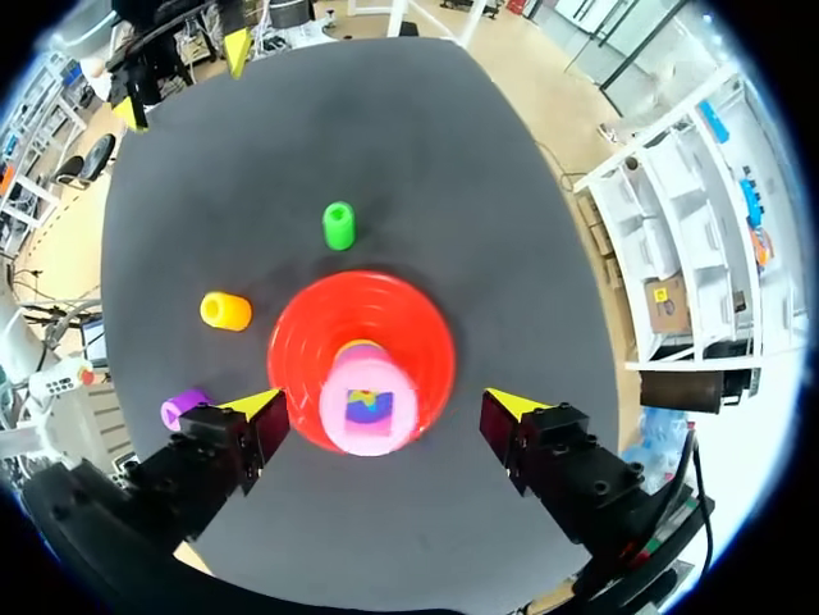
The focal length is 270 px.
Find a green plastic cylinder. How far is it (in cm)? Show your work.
Location: (338, 226)
Endpoints: (323, 226), (355, 226)
Size in the image = 355 − 323 = 32 px
Actual size ≈ 2.7 cm
Distance from the camera = focal length × actual size ÷ size in the image = 270 × 2.7 ÷ 32 = 22.8 cm
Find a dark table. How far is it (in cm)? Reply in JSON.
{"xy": [422, 154], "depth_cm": 29.0}
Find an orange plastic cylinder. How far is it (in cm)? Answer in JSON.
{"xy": [228, 310], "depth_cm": 19.6}
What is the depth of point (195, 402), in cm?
19.7
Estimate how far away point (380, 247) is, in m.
0.267
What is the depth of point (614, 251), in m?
1.140
